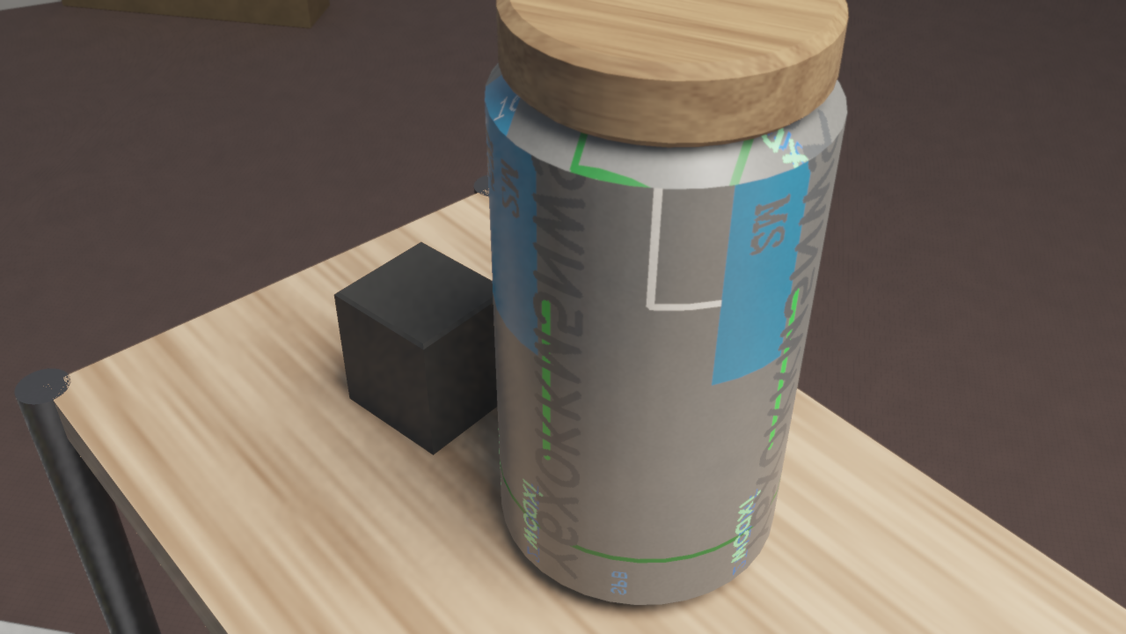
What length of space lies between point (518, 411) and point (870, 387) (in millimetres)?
1888

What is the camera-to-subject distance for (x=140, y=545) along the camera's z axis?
175.5 centimetres

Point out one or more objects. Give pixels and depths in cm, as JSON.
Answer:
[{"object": "block", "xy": [420, 345], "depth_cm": 27.7}]

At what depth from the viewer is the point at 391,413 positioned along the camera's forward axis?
0.30 metres

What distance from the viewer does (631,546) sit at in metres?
0.24

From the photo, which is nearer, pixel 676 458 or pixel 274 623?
pixel 676 458

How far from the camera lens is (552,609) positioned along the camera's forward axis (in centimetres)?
26.3

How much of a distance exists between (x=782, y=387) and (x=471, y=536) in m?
0.09

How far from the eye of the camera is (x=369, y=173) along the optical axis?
2.58 metres

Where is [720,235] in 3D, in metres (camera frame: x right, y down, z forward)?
(0.026, -0.014, 0.194)

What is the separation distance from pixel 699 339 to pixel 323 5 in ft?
10.51

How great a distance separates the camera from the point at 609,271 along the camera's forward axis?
200mm

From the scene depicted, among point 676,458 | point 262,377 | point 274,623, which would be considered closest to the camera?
point 676,458

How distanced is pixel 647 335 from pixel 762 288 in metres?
0.02

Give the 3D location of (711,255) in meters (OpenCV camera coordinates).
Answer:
(0.025, -0.010, 0.197)

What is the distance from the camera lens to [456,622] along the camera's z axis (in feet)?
0.85

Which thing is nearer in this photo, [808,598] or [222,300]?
[808,598]

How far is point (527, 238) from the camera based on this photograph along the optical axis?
20.8 centimetres
